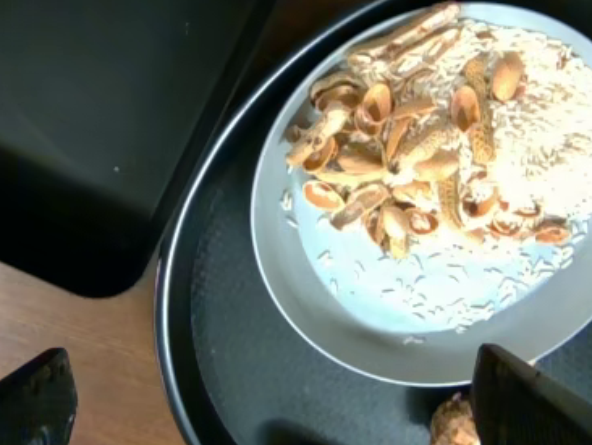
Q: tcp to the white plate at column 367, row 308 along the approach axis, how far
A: 0.154 metres forward.
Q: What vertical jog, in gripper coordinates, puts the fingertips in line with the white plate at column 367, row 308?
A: 0.109 metres down.
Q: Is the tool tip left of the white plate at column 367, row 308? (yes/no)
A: Yes
